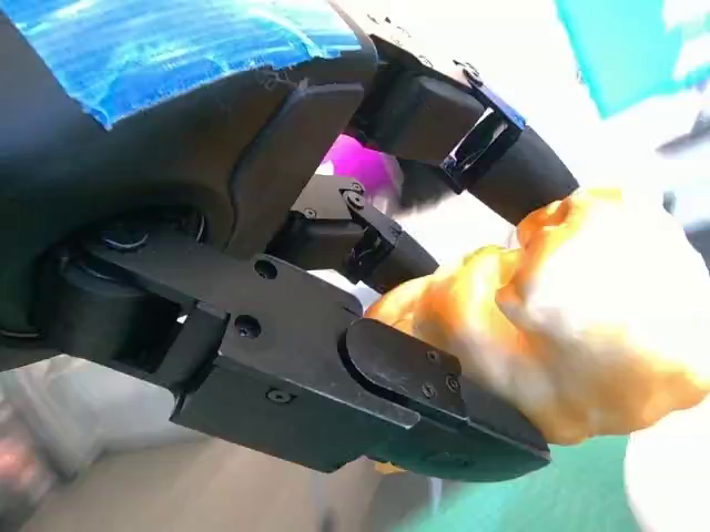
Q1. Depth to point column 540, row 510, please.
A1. approx. 13.3 inches

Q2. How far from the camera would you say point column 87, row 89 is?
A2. approx. 2.0 inches

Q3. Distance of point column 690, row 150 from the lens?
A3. approx. 35.8 inches

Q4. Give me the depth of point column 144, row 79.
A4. approx. 2.0 inches

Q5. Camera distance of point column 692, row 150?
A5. approx. 35.8 inches

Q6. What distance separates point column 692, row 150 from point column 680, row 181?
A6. approx. 2.7 inches

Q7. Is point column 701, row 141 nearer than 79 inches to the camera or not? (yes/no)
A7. yes

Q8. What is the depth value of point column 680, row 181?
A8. approx. 35.9 inches

